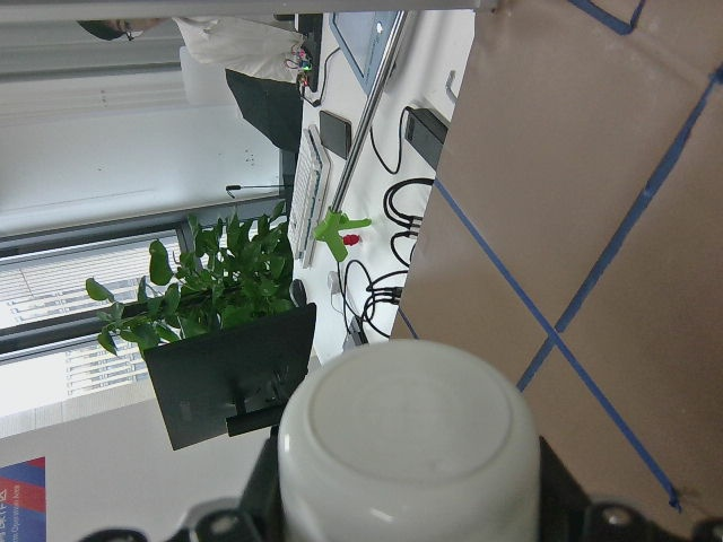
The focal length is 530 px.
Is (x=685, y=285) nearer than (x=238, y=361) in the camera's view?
Yes

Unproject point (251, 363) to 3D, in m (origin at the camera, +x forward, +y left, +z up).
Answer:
(1.042, 0.223, -0.183)

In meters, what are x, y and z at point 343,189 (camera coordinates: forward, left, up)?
(0.916, 0.035, 0.143)

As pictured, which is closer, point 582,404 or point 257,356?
point 582,404

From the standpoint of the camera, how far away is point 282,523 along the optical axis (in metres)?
0.12

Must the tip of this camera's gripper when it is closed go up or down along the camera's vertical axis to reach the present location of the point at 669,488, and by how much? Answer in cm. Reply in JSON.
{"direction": "down", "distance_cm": 11.0}

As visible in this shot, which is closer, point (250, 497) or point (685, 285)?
point (250, 497)

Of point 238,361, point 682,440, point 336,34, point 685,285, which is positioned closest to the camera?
point 685,285

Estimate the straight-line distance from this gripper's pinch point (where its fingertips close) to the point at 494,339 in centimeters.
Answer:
44.6

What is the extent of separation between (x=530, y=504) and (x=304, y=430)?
52mm

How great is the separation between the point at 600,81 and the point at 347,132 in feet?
2.26

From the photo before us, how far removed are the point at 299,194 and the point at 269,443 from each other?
4.109ft

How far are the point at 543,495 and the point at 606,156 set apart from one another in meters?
0.33

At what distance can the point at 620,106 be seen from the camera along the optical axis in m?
0.38

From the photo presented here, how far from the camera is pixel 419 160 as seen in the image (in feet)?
2.63

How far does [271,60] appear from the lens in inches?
58.40

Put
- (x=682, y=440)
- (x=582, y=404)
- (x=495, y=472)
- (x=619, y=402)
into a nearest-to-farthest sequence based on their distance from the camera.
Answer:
(x=495, y=472) → (x=682, y=440) → (x=619, y=402) → (x=582, y=404)

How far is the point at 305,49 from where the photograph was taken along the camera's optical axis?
1.12 meters

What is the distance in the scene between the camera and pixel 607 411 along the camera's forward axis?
449mm

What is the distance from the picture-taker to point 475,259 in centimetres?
58.5

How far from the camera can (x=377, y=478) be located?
10.6 cm

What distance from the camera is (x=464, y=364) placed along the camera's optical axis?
0.14 meters

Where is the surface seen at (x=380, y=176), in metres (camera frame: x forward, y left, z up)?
(0.941, -0.029, 0.169)

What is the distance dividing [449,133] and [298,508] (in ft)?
1.71

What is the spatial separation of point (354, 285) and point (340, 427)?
106.3 centimetres

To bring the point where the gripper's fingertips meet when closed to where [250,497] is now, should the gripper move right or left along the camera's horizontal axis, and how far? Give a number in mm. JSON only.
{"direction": "left", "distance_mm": 38}

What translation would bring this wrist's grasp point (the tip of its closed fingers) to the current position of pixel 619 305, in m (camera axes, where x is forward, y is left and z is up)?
(0.252, -0.189, 0.031)
